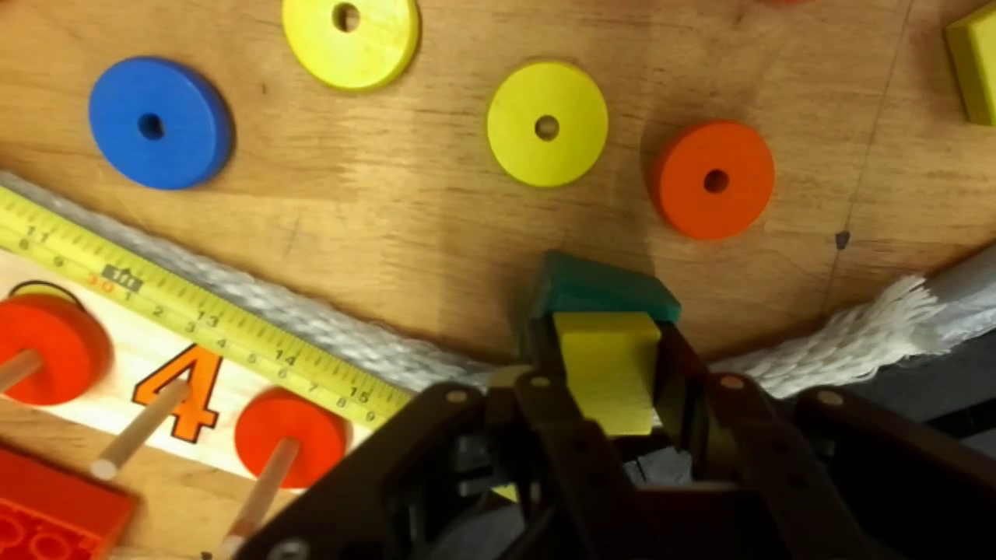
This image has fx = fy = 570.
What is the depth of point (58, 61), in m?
0.169
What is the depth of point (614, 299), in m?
0.168
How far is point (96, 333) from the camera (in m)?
0.184
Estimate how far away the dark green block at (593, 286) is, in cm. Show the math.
Real span ≈ 4.1 cm
Endpoints: (537, 284), (668, 290)
Span in the image = √((668 − 537)² + (290 − 284)²) = 131 px
Depth = focal length × real span / span in the image = 570 × 4.1 / 131 = 17.8 cm
